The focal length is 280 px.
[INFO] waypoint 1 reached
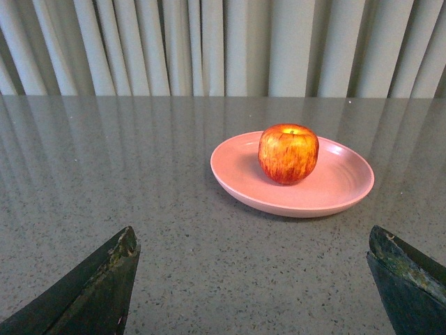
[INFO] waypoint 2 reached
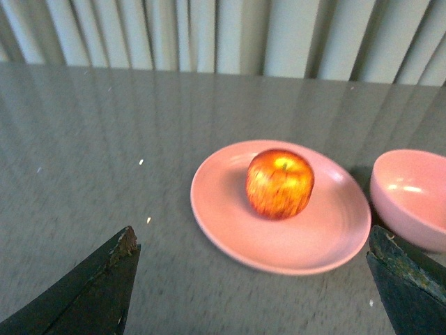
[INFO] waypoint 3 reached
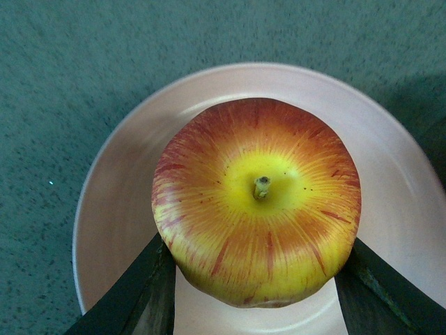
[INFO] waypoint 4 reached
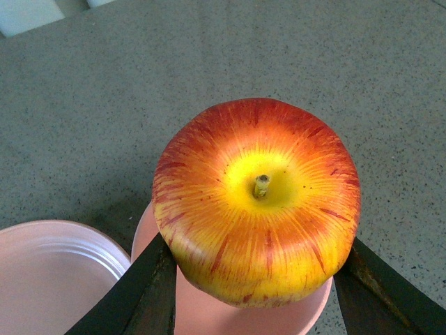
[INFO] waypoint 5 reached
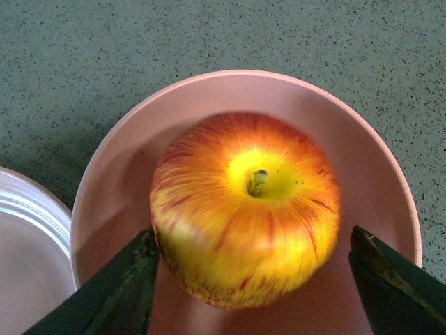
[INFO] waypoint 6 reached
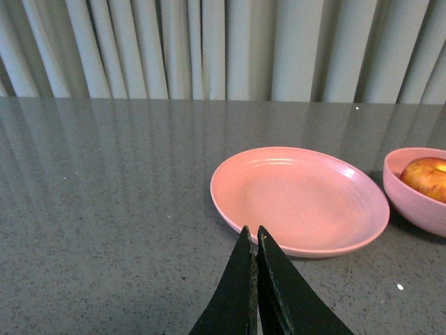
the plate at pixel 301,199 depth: 337 mm
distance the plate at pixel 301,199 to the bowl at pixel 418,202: 118 mm
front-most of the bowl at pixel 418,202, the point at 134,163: the bowl at pixel 418,202
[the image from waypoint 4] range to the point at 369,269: 73 mm
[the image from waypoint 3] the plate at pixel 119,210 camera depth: 161 mm
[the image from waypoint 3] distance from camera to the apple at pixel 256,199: 81 mm
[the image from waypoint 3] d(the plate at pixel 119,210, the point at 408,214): 166 mm
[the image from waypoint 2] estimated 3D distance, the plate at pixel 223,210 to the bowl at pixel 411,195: 237 mm
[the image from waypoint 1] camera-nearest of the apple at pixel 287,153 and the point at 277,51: the apple at pixel 287,153
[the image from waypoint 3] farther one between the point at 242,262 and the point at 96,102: the point at 96,102
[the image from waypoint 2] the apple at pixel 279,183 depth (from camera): 263 mm
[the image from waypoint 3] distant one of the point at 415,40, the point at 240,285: the point at 415,40
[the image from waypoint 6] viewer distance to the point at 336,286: 241 mm
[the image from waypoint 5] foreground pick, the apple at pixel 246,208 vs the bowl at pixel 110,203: the apple
